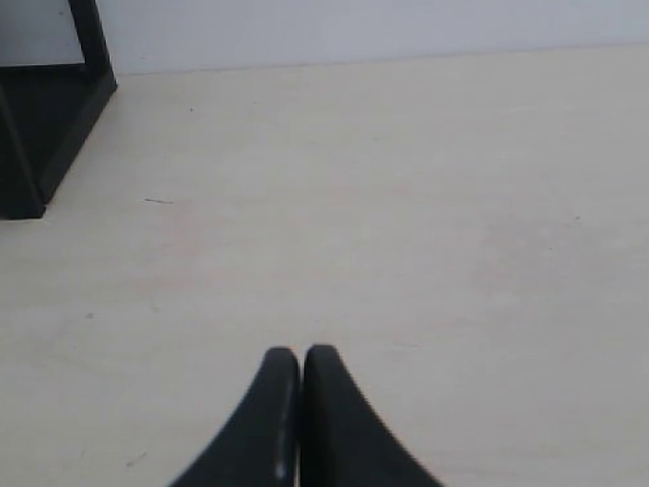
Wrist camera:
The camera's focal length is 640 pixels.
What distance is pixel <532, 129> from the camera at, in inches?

20.9 in

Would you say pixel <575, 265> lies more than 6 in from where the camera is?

yep

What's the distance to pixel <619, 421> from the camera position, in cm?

31.1 cm

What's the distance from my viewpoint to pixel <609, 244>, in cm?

41.3 cm

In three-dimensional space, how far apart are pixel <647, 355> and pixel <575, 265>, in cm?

7.4 cm

